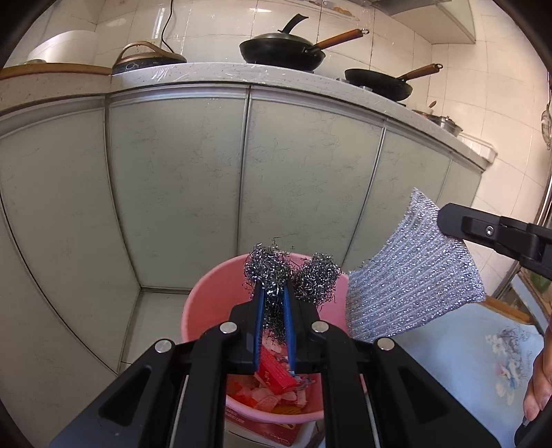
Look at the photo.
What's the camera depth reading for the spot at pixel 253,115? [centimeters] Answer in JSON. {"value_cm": 46}
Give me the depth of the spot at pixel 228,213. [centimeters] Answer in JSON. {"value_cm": 59}
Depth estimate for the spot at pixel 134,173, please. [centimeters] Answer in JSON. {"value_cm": 47}
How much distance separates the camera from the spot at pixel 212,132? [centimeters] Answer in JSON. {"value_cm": 46}
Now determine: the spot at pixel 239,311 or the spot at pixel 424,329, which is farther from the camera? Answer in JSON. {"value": "spot at pixel 424,329"}
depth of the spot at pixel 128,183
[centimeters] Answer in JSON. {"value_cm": 48}
